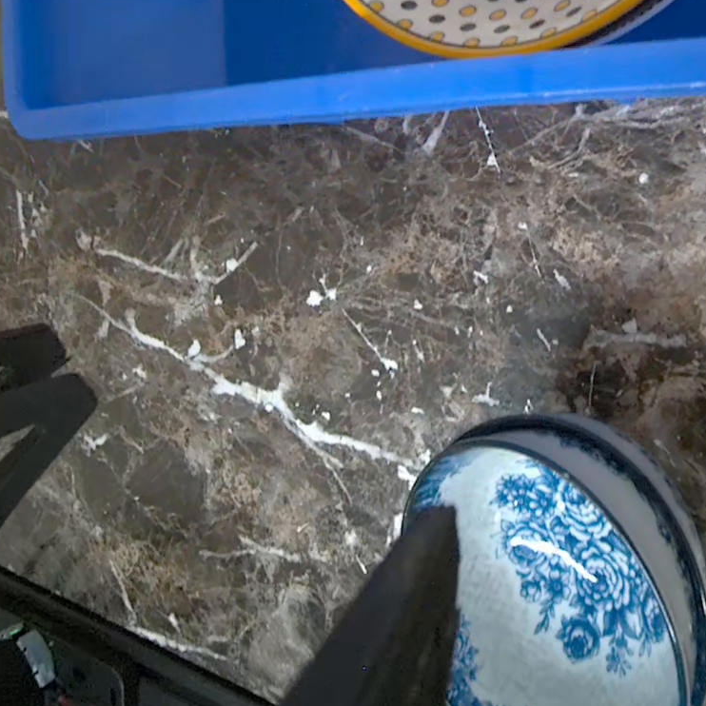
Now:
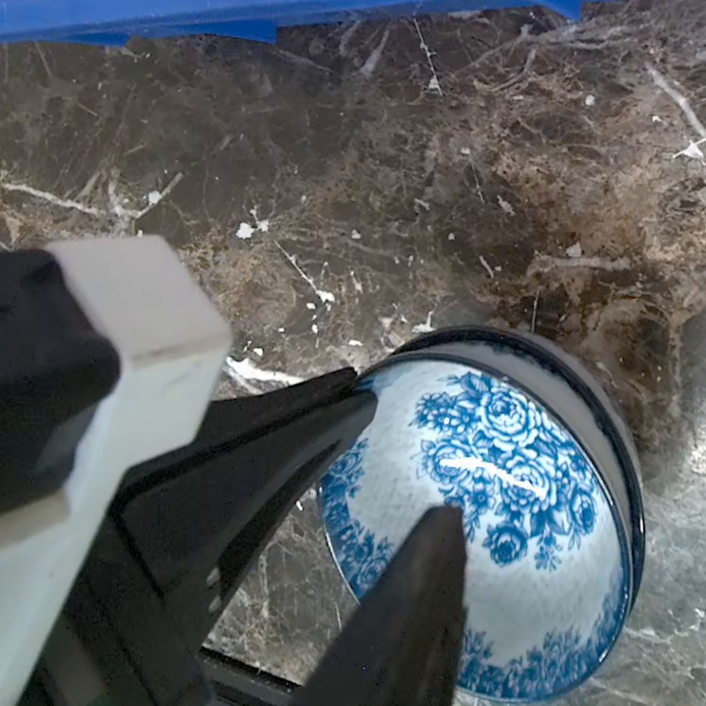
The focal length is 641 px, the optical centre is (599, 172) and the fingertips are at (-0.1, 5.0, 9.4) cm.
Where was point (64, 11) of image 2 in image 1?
[158, 115]
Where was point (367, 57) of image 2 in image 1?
[429, 135]
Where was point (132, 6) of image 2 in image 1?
[219, 111]
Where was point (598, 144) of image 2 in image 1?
[653, 221]
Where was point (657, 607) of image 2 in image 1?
out of view
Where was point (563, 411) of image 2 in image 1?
[630, 518]
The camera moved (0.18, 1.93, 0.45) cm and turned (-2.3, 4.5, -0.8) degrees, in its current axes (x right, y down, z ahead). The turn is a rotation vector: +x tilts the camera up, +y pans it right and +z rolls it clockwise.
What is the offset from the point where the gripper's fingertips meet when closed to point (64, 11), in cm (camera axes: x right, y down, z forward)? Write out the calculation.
Same point in image 1: (158, 115)
Lens distortion: small, but non-square pixels can throw off triangulation
Estimated depth ≈ 21.4 cm
Right of the camera ≈ -18.0 cm
Down from the camera ≈ -5.0 cm
Offset = (right, down, depth) - fingertips = (-18.0, -5.0, 21.4) - (-0.1, 5.0, 9.4) = (-17.9, -10.0, 12.0) cm
Between the fingers? no
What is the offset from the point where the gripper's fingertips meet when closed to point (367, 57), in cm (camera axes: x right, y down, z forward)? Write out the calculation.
Same point in image 1: (429, 135)
Lens distortion: small, but non-square pixels can throw off triangulation
Estimated depth ≈ 29.4 cm
Right of the camera ≈ -10.7 cm
Down from the camera ≈ -4.9 cm
Offset = (right, down, depth) - fingertips = (-10.7, -4.9, 29.4) - (-0.1, 5.0, 9.4) = (-10.6, -9.9, 20.0) cm
Between the fingers? no
